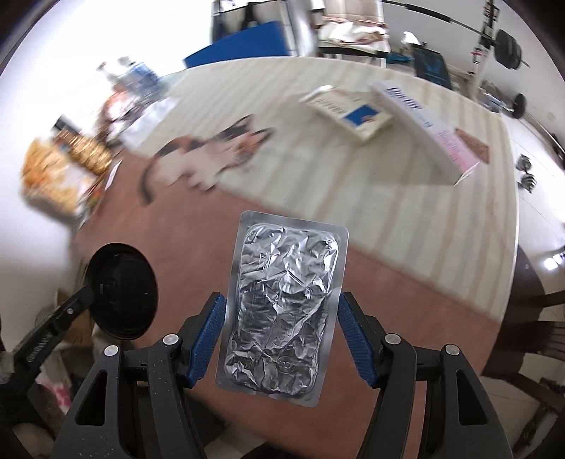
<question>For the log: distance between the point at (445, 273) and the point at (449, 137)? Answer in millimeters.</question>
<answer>Straight-line distance, the point at (445, 273) to the point at (449, 137): 188 mm.</answer>
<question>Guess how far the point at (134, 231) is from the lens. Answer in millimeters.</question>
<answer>The z-distance from the camera to the point at (134, 231) is 353 mm.</answer>
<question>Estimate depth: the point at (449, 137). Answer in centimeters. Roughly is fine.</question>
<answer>In camera coordinates, the point at (449, 137) has a depth of 21 cm.</answer>
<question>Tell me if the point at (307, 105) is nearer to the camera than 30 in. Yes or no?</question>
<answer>Yes</answer>
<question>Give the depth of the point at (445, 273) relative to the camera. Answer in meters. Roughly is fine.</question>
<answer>The z-distance from the camera to the point at (445, 273) is 0.20 m.</answer>
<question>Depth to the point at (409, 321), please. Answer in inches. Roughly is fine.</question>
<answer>Looking through the camera, the point at (409, 321) is about 8 in away.</answer>
